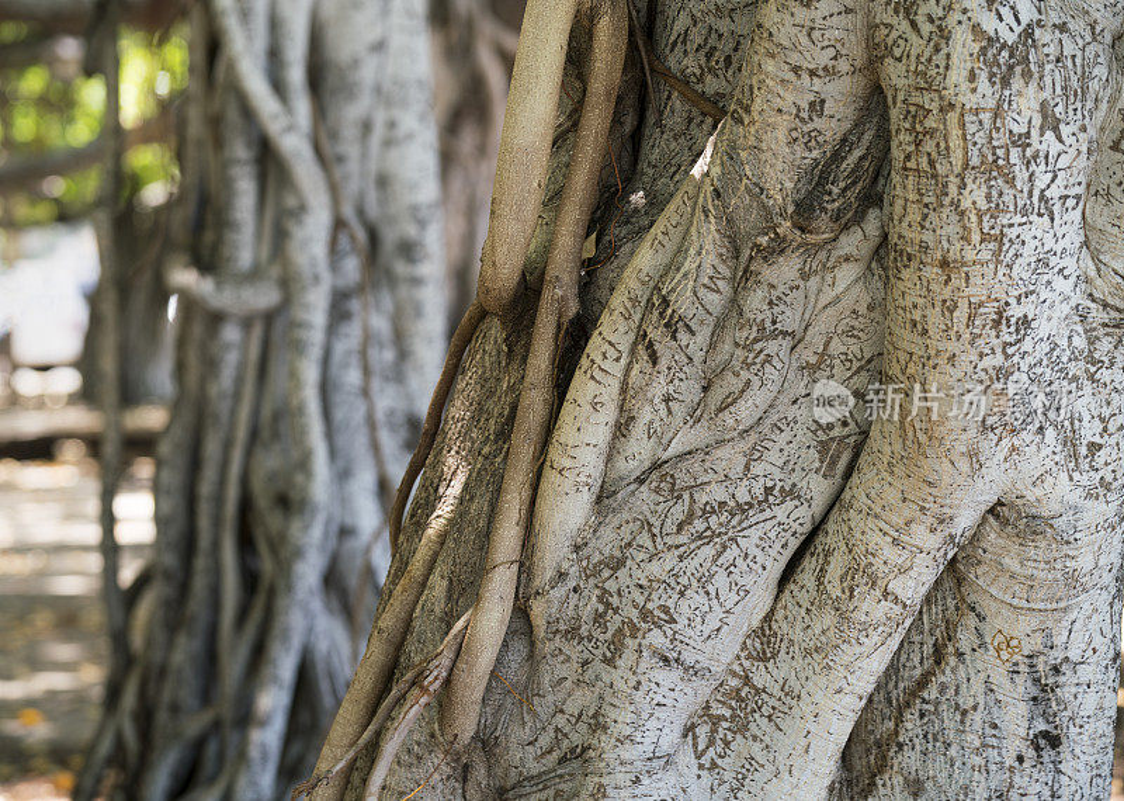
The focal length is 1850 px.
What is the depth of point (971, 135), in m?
2.070
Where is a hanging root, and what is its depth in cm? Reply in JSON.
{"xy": [385, 648], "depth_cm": 250.9}
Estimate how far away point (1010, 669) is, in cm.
229.8
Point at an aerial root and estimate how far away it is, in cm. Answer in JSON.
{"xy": [434, 413], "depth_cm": 262.9}
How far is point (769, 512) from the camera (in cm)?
229.3
